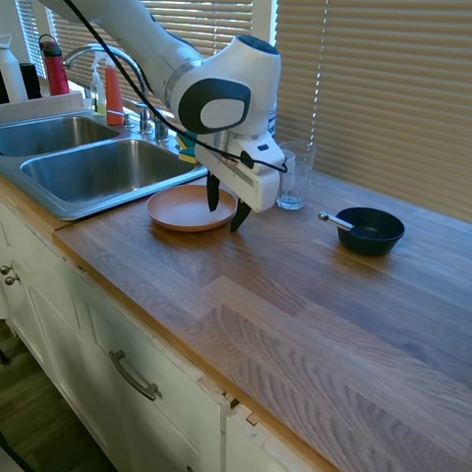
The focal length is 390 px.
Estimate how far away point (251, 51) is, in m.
0.53
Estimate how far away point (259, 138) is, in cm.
62.1
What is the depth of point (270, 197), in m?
0.65
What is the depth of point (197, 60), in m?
0.54
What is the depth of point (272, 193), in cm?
64.6
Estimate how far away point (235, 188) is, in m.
0.69
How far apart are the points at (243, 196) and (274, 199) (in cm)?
5.7
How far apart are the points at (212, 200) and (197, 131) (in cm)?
24.7
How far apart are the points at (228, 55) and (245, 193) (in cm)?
22.6
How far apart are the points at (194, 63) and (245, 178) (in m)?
0.21
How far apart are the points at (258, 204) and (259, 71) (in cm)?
20.9
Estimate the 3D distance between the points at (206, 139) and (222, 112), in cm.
17.5
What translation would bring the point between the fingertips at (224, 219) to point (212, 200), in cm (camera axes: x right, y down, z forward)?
-2.4, -4.0, -0.3
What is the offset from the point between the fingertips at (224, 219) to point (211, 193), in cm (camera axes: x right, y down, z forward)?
-2.6, -5.2, -1.5
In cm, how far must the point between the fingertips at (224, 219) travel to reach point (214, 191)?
6.2
